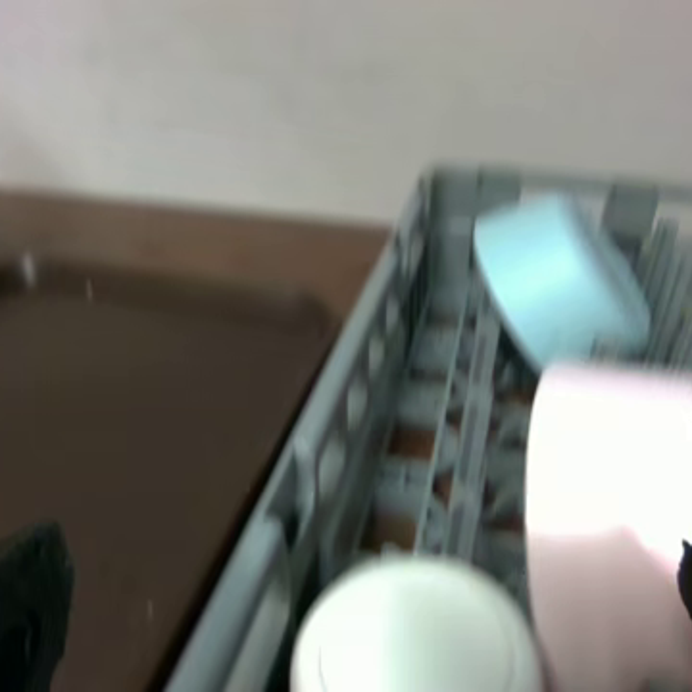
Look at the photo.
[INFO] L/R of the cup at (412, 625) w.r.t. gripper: right
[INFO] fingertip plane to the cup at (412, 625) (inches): 1.4
